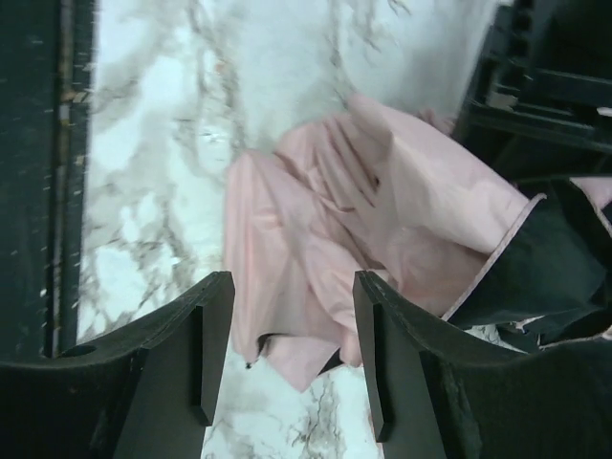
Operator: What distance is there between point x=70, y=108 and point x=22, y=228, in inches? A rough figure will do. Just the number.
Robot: 4
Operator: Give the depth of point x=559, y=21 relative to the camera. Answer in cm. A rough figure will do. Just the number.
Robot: 15
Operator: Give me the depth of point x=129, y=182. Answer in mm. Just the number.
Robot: 277
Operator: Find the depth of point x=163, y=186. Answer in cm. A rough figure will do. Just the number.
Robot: 28
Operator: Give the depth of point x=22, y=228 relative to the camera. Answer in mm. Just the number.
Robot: 283
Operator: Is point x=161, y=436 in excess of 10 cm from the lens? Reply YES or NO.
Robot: NO.
